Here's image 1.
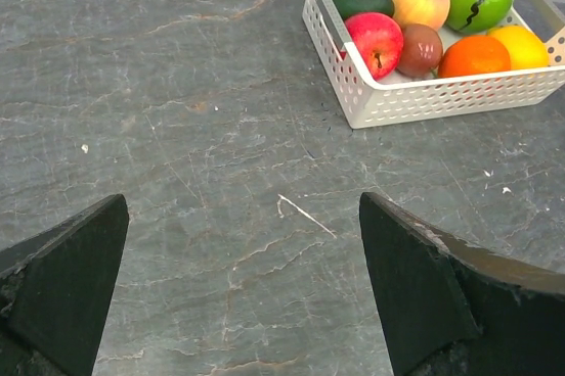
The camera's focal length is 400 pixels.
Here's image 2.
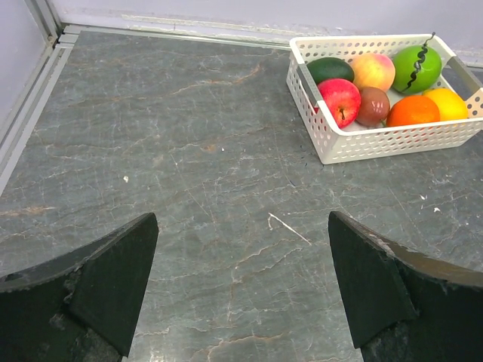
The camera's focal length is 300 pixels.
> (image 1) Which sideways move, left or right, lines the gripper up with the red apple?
right
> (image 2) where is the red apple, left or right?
right
